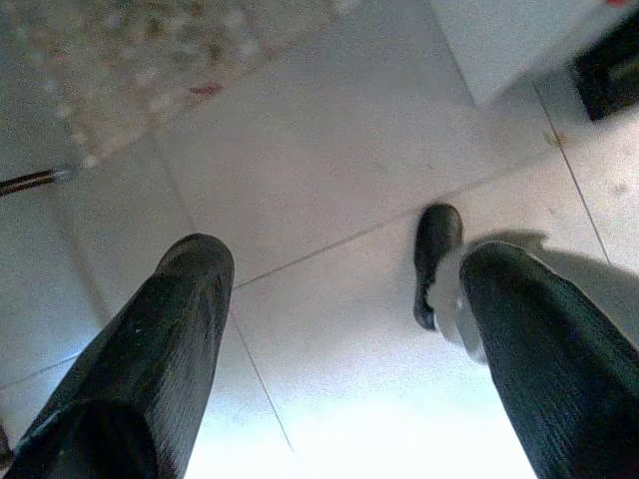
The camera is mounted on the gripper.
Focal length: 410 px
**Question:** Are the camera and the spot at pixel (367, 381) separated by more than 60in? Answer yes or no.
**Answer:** no

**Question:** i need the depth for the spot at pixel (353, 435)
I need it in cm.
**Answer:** approx. 69.1cm

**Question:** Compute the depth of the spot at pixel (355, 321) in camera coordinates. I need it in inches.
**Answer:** approx. 26.2in

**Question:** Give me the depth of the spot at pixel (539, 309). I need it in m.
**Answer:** approx. 0.073m

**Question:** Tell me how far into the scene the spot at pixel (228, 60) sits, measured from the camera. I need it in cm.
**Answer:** approx. 66.0cm

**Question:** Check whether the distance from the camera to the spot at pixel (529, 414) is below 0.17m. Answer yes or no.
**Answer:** yes

